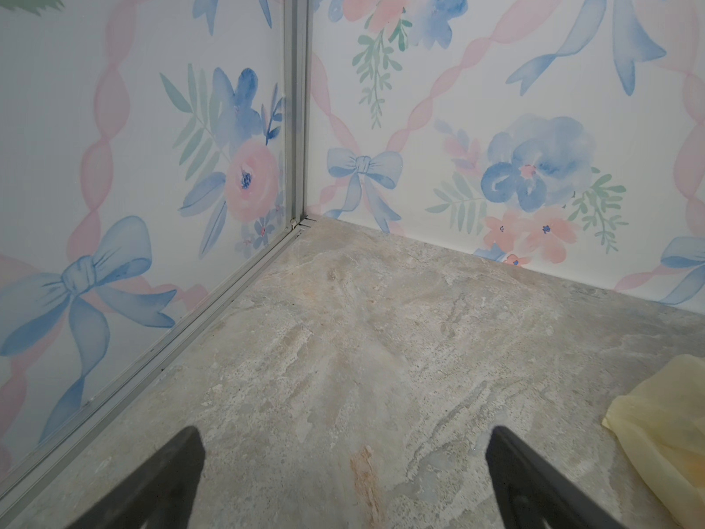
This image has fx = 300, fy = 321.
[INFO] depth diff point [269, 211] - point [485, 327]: 17 cm
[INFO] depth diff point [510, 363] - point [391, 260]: -14 cm
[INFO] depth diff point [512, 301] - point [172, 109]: 12 cm
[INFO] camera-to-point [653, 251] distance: 47 cm
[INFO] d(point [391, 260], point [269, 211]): 24 cm
